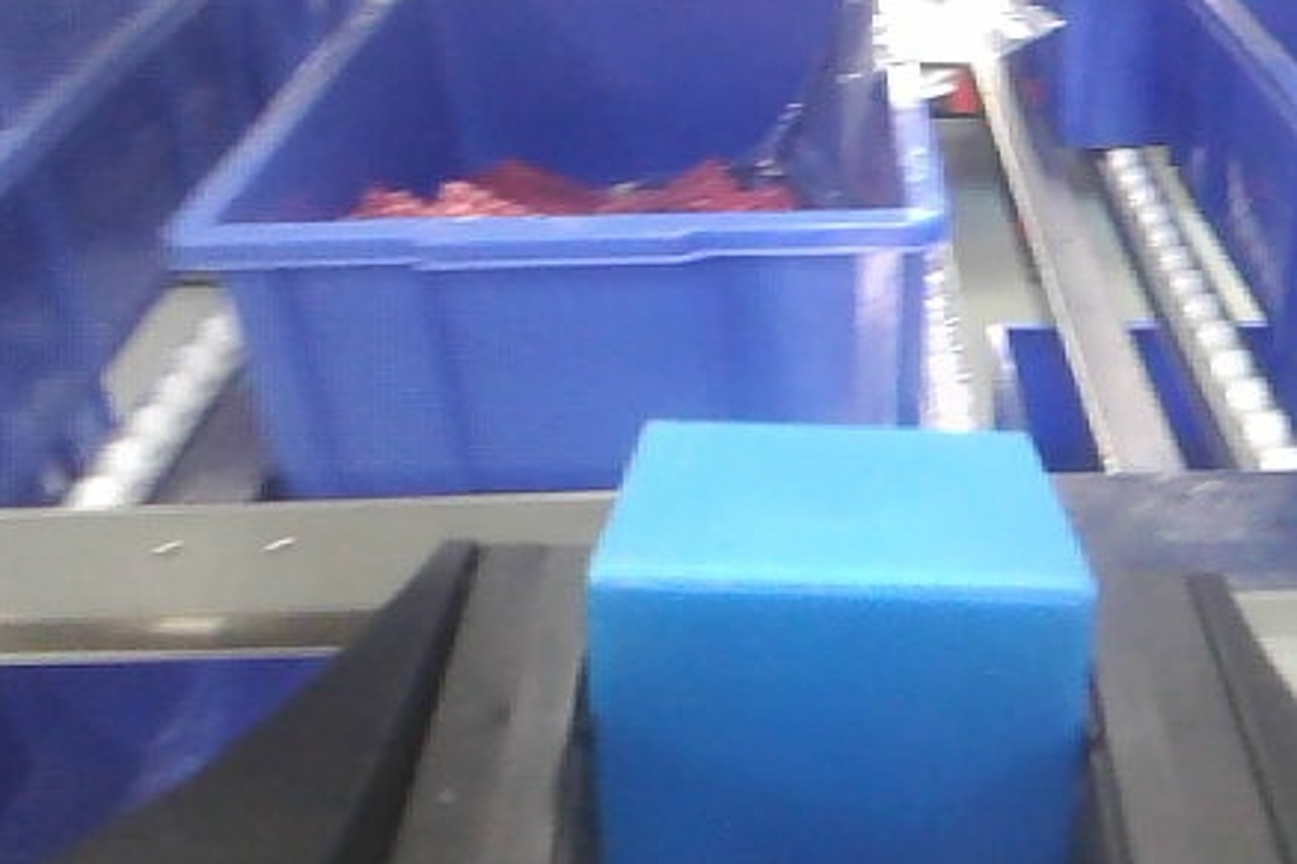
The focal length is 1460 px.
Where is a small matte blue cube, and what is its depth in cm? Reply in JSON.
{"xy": [844, 708], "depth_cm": 9.9}
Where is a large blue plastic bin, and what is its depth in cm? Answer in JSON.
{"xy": [562, 336], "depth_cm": 68.4}
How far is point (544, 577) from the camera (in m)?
0.108
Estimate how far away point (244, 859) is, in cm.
7.6
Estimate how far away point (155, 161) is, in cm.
97.4
